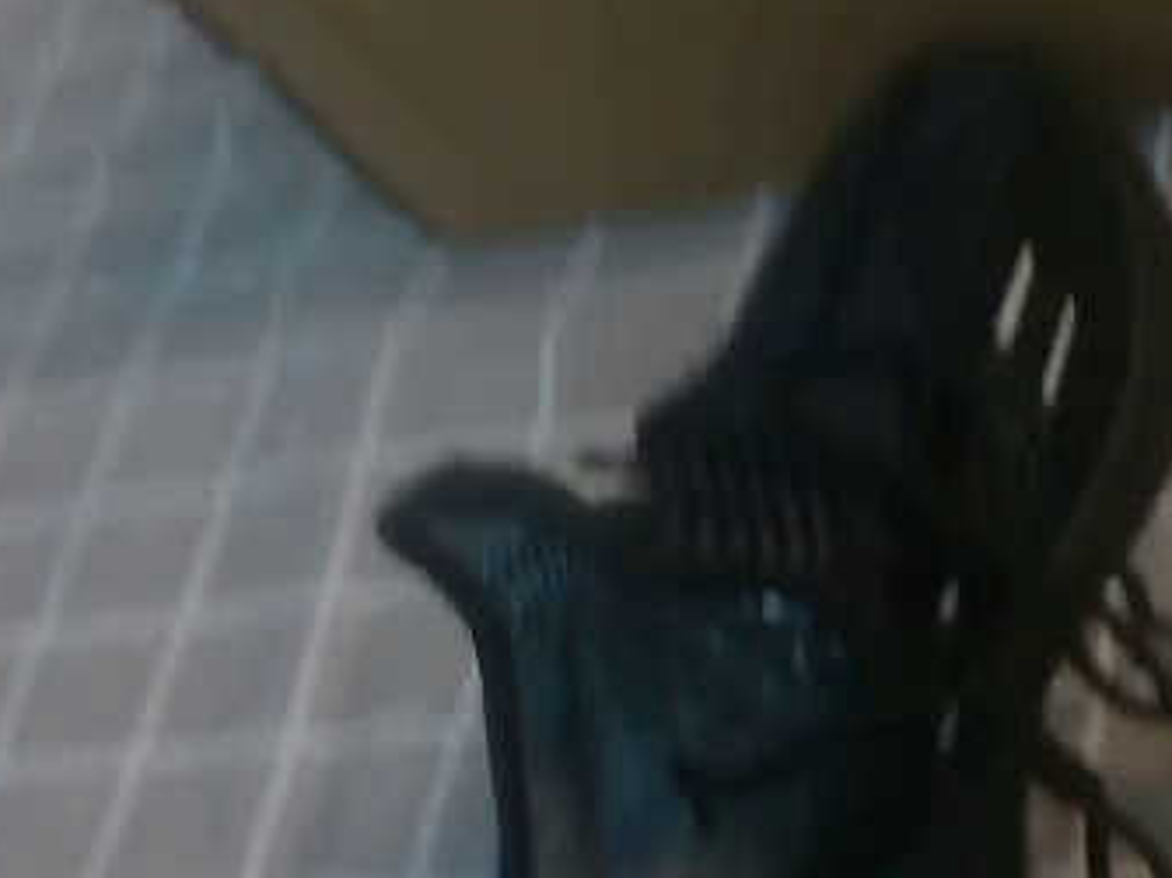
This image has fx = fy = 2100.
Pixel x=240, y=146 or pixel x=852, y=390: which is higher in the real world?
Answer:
Pixel x=852, y=390
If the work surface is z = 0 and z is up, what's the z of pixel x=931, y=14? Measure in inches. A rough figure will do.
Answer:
Roughly 2 inches
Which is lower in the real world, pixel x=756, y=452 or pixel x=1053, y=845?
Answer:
Pixel x=1053, y=845
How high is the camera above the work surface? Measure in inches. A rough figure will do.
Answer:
Roughly 12 inches
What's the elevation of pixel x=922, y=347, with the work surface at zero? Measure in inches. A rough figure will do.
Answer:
Roughly 2 inches
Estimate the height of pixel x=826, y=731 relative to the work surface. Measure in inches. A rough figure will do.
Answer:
Roughly 2 inches
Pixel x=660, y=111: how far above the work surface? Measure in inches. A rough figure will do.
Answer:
Roughly 2 inches
